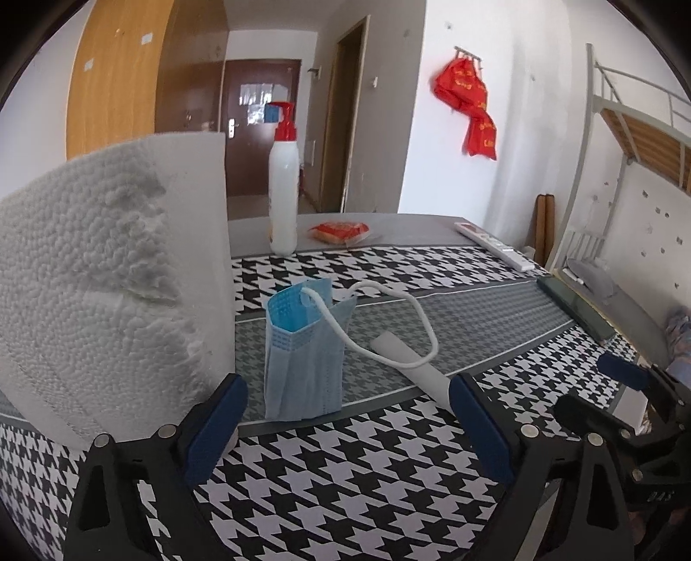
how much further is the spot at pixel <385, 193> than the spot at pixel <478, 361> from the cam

126.9 cm

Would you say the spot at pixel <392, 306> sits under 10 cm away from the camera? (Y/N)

N

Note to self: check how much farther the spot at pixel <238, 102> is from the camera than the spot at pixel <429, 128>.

140.2 cm

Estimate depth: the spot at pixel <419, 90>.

99.6 cm

